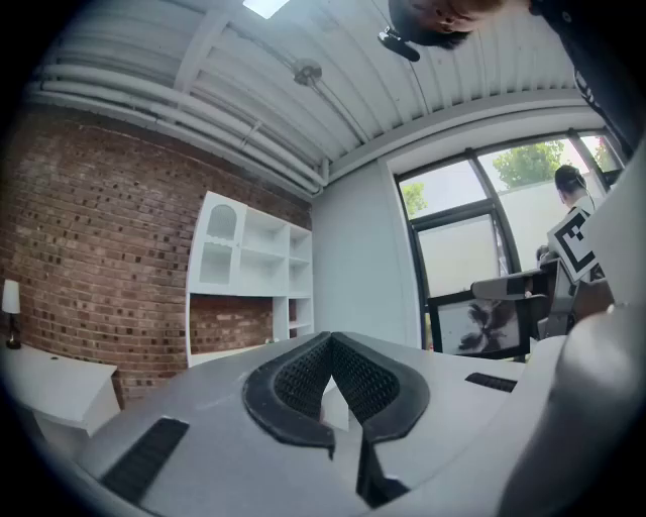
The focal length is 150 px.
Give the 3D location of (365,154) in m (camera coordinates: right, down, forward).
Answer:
(0.387, -0.922, 1.181)

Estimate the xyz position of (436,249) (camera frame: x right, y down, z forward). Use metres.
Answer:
(0.878, -0.064, 1.013)

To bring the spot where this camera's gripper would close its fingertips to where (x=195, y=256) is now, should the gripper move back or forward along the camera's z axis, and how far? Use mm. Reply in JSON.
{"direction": "forward", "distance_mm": 541}

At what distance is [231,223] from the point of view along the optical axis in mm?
803

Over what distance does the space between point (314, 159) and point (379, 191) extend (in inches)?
29.52

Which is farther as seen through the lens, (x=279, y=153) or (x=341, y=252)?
(x=341, y=252)

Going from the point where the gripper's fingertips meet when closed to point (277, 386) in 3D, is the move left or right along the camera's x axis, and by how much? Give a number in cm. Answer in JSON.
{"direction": "left", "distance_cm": 2.8}

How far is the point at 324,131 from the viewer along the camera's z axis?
1.124m

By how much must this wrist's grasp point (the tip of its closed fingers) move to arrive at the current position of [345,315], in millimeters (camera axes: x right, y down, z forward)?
(191, 441, 1143)

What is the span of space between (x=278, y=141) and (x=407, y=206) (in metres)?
1.284

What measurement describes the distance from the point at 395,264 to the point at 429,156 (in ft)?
3.293

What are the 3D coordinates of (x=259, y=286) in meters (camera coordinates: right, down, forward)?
(-0.507, 0.229, 1.173)

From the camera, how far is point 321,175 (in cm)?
141.6

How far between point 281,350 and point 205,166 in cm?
142.8

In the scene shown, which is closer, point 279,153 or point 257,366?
point 257,366

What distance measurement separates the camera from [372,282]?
1.151 m

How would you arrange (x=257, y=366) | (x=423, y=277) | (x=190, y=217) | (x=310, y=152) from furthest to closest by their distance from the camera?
1. (x=310, y=152)
2. (x=423, y=277)
3. (x=190, y=217)
4. (x=257, y=366)

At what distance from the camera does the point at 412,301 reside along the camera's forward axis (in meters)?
0.927

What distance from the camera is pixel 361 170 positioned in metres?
1.356

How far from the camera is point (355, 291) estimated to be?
123.6 centimetres

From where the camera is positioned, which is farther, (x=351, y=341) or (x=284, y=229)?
(x=284, y=229)

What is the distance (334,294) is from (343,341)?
51.37 inches

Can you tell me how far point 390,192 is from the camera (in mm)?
1111

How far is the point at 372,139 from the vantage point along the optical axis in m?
1.152

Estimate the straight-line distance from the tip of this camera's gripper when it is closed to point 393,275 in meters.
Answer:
1.073

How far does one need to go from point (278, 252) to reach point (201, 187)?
77.6 cm

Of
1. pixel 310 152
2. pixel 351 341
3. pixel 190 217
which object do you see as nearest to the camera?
pixel 351 341
